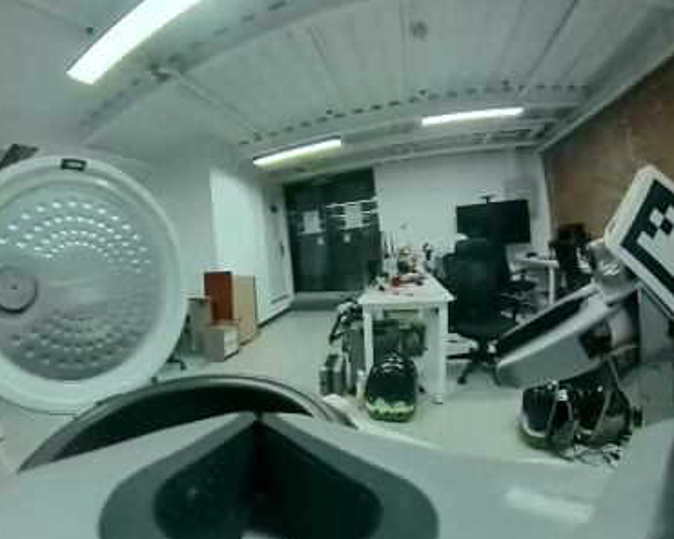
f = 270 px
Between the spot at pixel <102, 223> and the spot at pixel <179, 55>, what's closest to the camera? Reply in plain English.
The spot at pixel <102, 223> is nearer.
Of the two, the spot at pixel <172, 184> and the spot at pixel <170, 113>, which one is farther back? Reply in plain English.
The spot at pixel <172, 184>.
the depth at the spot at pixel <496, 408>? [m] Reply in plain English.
Estimated at 1.73 meters.
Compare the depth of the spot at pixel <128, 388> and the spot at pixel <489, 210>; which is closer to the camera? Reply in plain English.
The spot at pixel <128, 388> sits closer.
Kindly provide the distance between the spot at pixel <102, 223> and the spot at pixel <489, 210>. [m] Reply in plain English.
Estimated: 4.98 meters.
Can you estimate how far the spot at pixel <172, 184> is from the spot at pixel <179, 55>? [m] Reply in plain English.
Roughly 1.89 meters.
